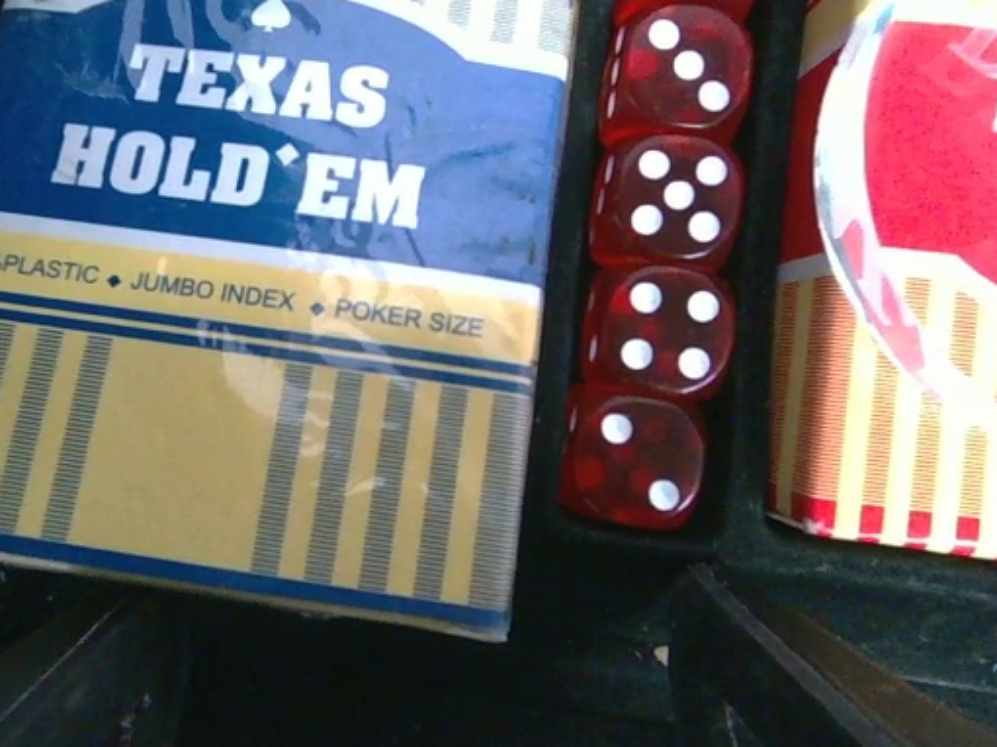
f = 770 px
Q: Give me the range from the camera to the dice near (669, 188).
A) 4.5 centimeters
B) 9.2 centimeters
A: B
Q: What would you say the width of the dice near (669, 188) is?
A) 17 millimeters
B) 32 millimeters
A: A
